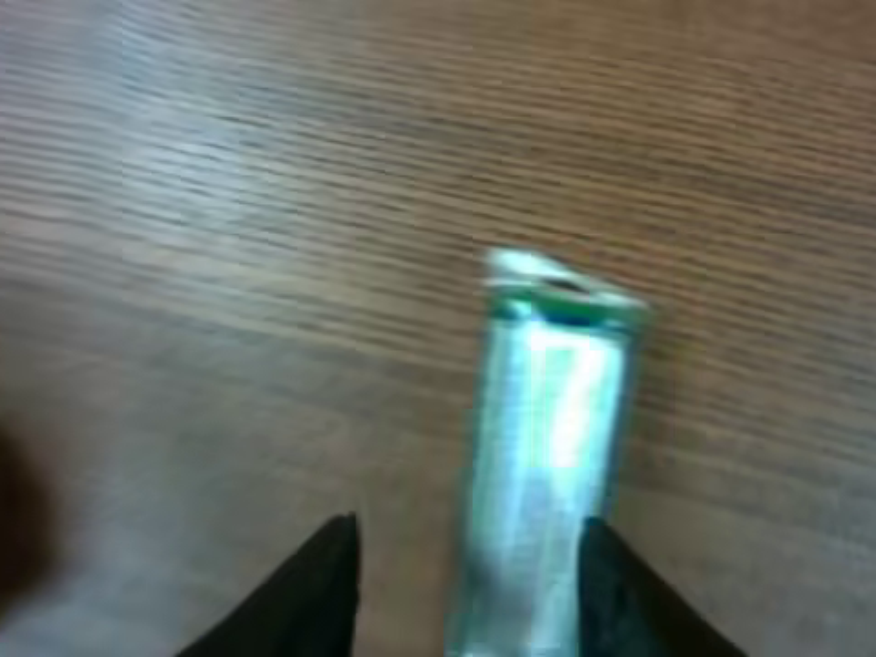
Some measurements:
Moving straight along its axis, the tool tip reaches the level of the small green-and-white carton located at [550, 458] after 1.7 cm.
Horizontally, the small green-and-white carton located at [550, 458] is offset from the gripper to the right.
